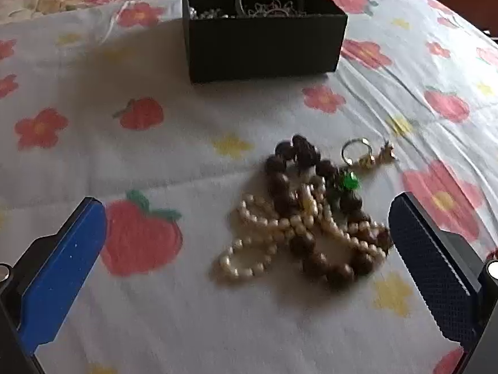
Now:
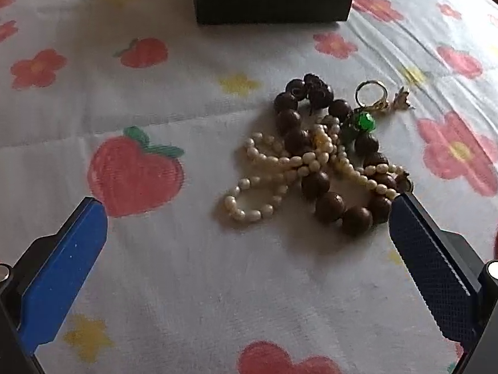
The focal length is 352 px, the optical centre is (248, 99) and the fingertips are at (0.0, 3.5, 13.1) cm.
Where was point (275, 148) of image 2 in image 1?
[265, 209]
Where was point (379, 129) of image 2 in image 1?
[363, 186]
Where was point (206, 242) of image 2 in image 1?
[203, 298]
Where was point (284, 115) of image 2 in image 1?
[273, 178]
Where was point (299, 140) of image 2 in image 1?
[287, 203]
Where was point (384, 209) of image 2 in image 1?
[366, 264]
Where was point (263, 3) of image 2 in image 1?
[254, 61]
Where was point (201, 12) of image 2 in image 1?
[194, 72]
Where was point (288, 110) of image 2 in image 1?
[277, 173]
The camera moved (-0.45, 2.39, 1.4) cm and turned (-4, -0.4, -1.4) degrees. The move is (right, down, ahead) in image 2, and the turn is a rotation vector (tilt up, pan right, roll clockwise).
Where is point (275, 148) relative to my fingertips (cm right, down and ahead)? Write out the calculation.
Match in image 1: (265, 209)
Lens distortion: too large to triangulate
Depth by eye ≈ 18.5 cm
Right of the camera = (x − centre x) × depth ÷ focal length = (275 − 248) × 18.5 ÷ 352 = 1.4 cm
Down from the camera = (y − centre y) × depth ÷ focal length = (148 − 99) × 18.5 ÷ 352 = 2.6 cm
From the fingertips = (right, down, depth) − fingertips = (1.4, 2.6, 18.5) − (0.0, 3.5, 13.1) = (1.4, -0.9, 5.4) cm
Between the fingers? no
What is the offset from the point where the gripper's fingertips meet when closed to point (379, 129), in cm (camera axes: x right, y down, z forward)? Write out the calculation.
Match in image 1: (363, 186)
Lens distortion: too large to triangulate
Depth by eye ≈ 20.5 cm
Right of the camera ≈ 8.0 cm
Down from the camera ≈ 1.8 cm
From the fingertips = (right, down, depth) − fingertips = (8.0, 1.8, 20.5) − (0.0, 3.5, 13.1) = (8.0, -1.7, 7.4) cm
Between the fingers? no
